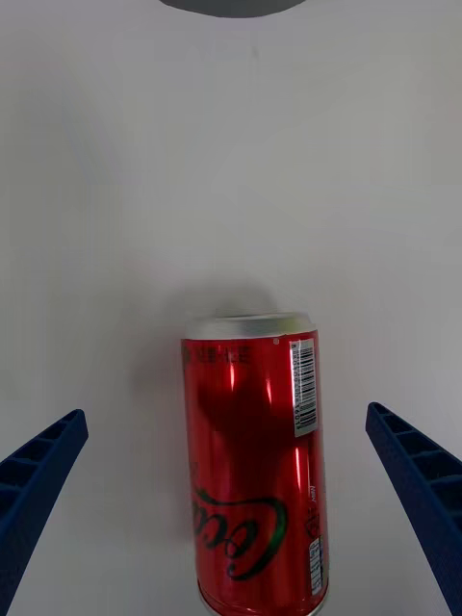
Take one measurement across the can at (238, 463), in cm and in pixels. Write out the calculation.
Physical span ≈ 4.9 cm
Opposite edges: (189, 466), (322, 460)
Apparent span = √((322 − 189)² + (466 − 460)²) = 133 px
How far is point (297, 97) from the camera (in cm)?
18.3
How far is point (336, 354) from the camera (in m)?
0.183
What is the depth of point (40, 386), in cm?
15.6
